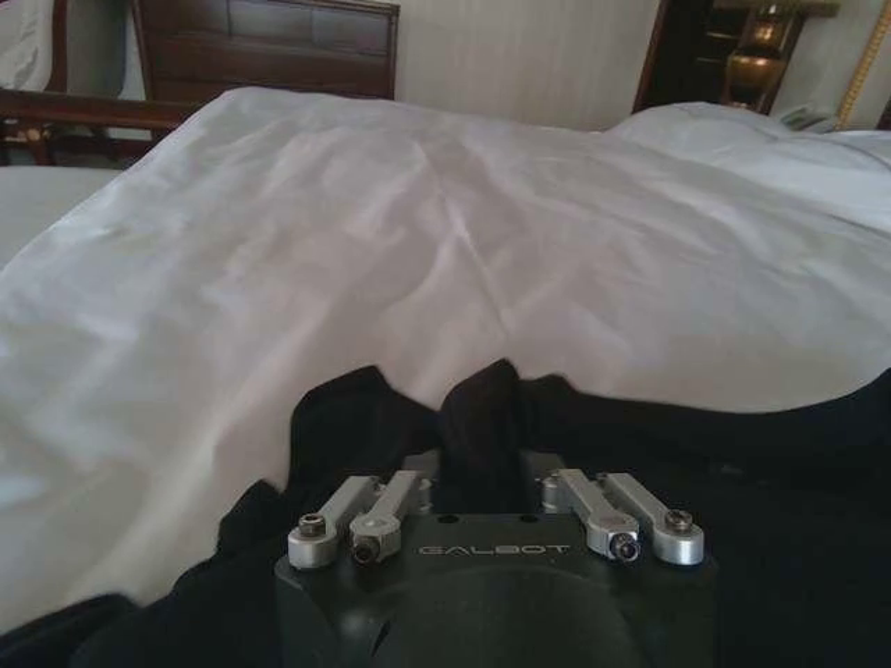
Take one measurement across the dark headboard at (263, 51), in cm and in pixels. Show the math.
Real size ~ 112.3 cm
Edge pixels: (141, 51), (396, 51)
Size in pixels = 396 - 141 = 255 px
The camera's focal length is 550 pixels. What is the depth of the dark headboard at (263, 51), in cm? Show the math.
Depth = focal length * real size / size in pixels = 550 * 112.3 / 255 = 242.2 cm
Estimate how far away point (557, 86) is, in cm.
321.8
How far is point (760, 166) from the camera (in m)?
1.010
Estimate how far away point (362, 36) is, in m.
2.520
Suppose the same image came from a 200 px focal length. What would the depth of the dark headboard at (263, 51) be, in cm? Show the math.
Depth = focal length * real size / size in pixels = 200 * 112.3 / 255 = 88.1 cm
